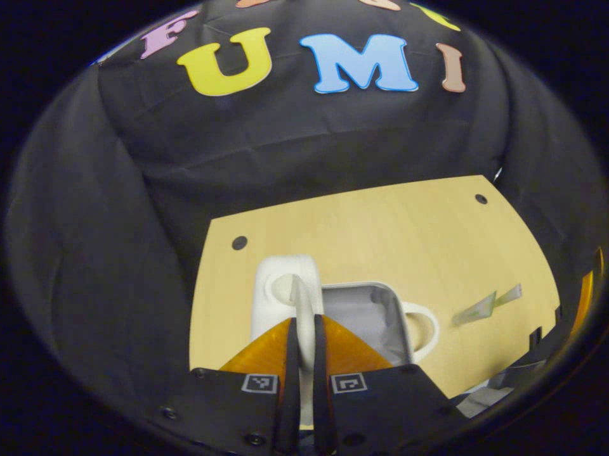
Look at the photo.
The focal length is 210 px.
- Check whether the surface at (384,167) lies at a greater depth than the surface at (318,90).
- yep
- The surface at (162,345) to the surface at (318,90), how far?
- about 1596 mm
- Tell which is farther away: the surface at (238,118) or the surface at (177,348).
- the surface at (177,348)
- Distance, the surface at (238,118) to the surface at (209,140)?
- about 177 mm
